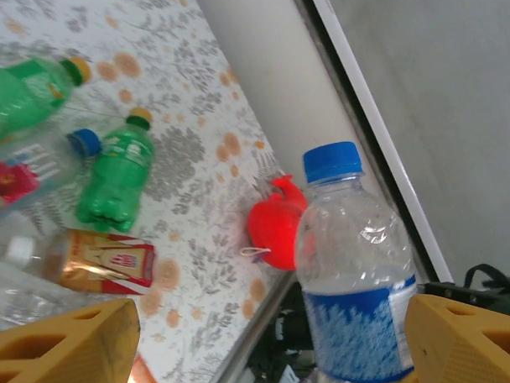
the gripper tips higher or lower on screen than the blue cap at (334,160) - lower
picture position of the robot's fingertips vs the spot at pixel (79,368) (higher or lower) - higher
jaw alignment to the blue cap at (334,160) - right 0.033 meters, up 0.012 meters
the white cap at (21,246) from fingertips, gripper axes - left 0.209 meters, down 0.090 meters, forward 0.157 meters
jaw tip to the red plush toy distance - 0.440 meters
